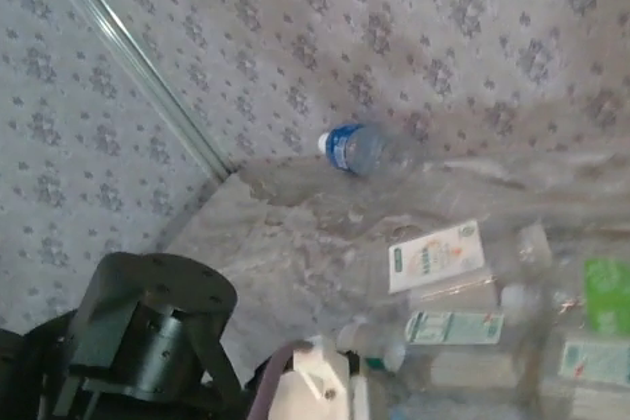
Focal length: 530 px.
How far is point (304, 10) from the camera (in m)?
0.627
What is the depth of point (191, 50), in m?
0.772
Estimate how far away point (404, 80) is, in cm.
64.0
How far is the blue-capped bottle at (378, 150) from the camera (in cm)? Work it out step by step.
Real size ~ 13.1 cm
Edge pixels: (321, 150), (416, 150)
Apparent size = 416 - 321 = 95 px
Distance from the camera = focal length * real size / apparent size = 530 * 13.1 / 95 = 73.1 cm
